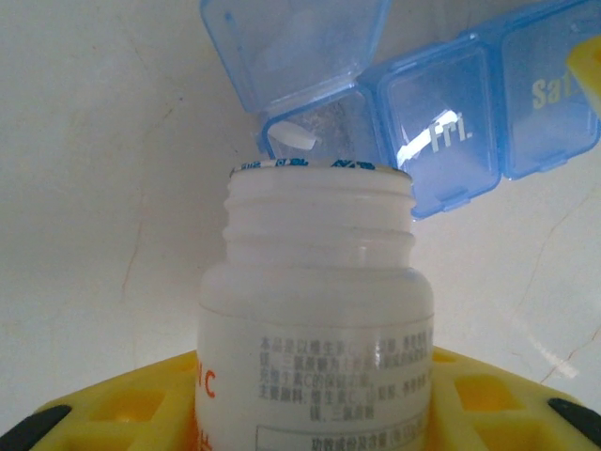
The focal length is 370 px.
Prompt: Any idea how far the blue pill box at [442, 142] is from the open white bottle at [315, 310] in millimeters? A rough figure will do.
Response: 57 millimetres

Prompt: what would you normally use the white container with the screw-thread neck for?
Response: Holding pills or vitamin tablets

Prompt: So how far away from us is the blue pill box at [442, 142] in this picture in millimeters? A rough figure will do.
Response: 88 millimetres

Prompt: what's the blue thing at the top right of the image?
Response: It's a translucent blue pill organizer with compartments labelled by day.

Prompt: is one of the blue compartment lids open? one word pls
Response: Yes

